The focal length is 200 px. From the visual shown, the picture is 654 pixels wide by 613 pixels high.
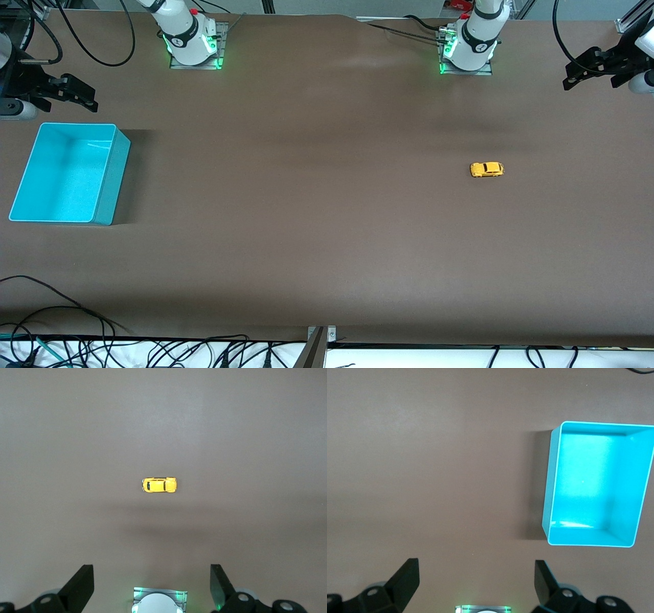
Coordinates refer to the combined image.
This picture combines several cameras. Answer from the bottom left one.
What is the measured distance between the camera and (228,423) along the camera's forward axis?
0.596 m

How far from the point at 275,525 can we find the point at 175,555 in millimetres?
354

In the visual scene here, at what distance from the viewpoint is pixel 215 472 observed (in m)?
0.627

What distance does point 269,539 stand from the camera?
0.668m

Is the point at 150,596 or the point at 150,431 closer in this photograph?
the point at 150,431

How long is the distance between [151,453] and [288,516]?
495 mm

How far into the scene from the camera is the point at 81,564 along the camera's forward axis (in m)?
0.706

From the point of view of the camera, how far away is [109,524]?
2.205ft

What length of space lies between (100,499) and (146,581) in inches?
13.33

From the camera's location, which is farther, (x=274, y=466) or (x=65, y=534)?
(x=65, y=534)

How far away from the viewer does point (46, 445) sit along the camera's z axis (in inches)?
24.55

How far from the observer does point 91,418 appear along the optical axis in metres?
0.603

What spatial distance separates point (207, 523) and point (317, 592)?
0.478 meters

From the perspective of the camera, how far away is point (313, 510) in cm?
64.4

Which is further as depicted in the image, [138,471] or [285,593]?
[285,593]

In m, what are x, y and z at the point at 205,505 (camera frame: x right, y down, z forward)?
(0.131, 0.042, 0.650)

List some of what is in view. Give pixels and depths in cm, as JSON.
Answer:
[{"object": "car", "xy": [159, 484], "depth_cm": 60.8}]

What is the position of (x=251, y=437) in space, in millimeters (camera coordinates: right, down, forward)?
(265, -170, 602)
